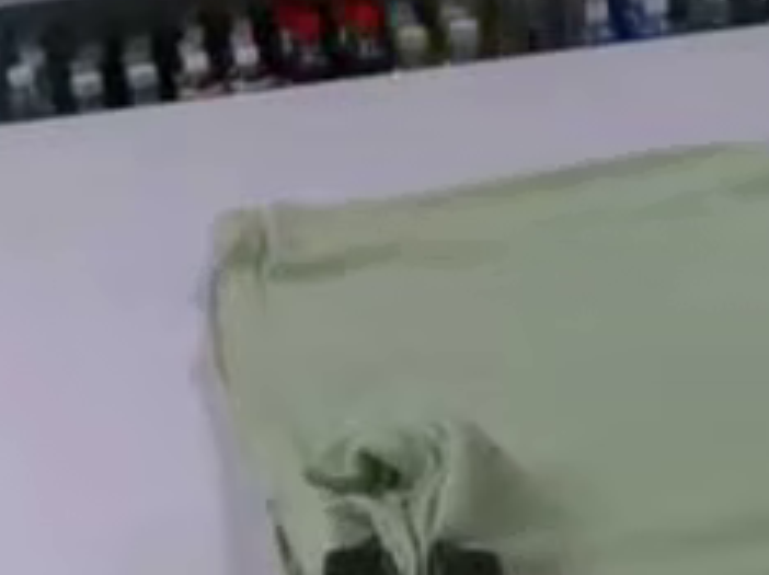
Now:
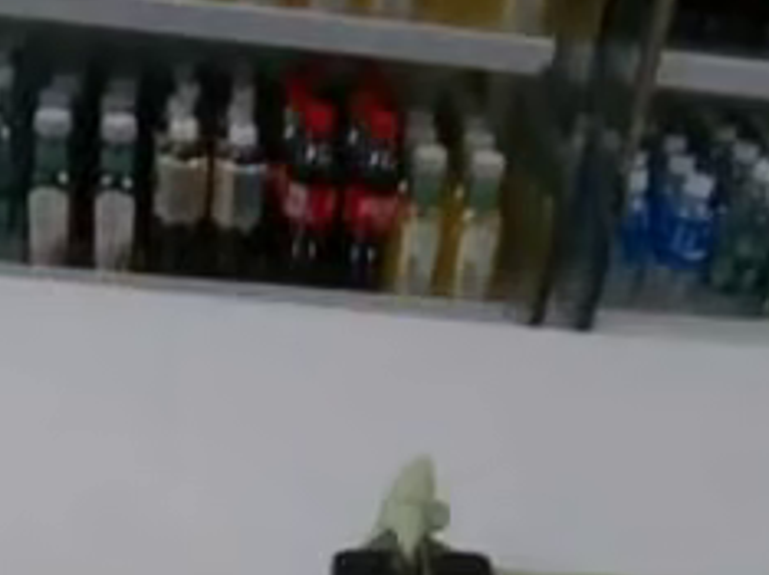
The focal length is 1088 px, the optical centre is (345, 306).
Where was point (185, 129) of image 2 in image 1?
[197, 63]
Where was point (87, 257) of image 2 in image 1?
hidden
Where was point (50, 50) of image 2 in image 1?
[72, 31]
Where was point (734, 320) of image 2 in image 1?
hidden
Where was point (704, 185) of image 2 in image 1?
[660, 2]
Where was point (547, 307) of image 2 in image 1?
hidden
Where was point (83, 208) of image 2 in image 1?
hidden
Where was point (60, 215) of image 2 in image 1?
hidden
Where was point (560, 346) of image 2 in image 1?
[456, 74]
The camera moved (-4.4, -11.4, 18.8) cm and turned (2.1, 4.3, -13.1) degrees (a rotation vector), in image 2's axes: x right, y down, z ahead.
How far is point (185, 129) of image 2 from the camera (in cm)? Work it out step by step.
Match in image 1: (197, 63)
Lens distortion: small
With the camera's turn undone = (197, 63) rotated by (-2.1, -4.3, 13.1) degrees = (170, 65)
Disparity in y = 65 - 129 = -64 px
Pixels from centre = 65 - 306 = -241 px
Depth = (focal length × move down - pixels from centre × move ahead) / disparity = (1088 × (-11.4) - (-241) × 18.8) / (-64) = (-12403.2 - (-4530.8)) / (-64) = -7872.4 / (-64) = 123.0 cm
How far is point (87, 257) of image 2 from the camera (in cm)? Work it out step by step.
Match in image 1: hidden, so can't triangulate
Depth by eye ≈ 129.6 cm
